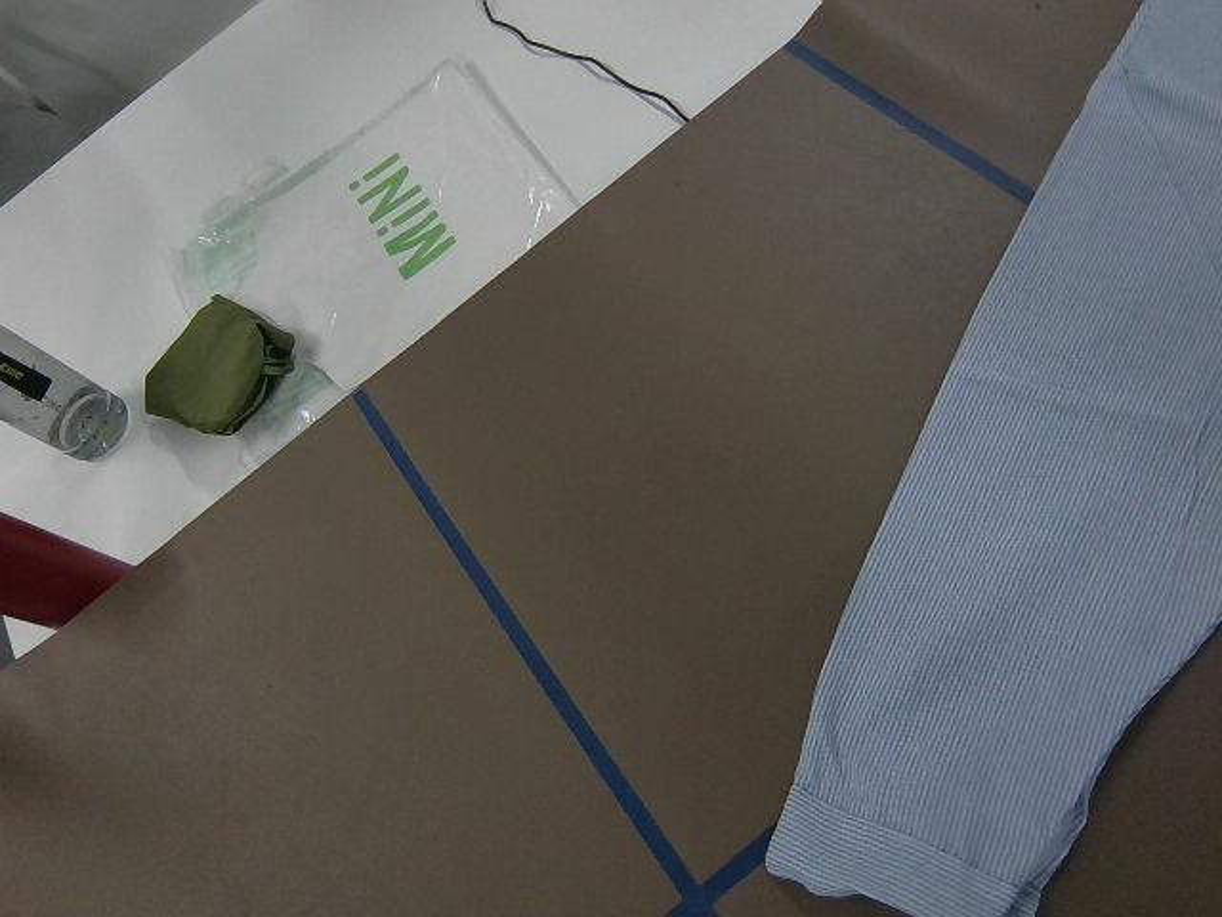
### Can you estimate how wide the green pouch actually is? (in m) No need to be exact.
0.11m

